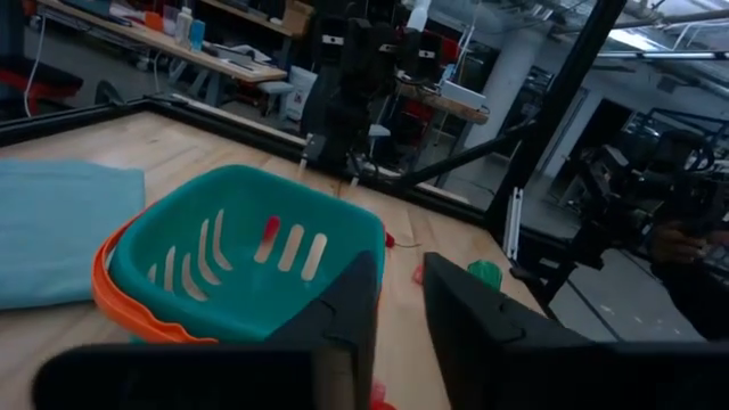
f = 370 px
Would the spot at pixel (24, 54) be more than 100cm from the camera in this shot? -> Yes.
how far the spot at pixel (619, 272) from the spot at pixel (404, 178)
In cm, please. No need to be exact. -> 394cm.
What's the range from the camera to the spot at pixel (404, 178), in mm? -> 769mm.
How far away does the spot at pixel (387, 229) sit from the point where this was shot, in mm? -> 607mm.
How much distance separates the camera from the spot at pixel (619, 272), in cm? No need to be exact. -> 373cm.
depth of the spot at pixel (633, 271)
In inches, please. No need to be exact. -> 155in.
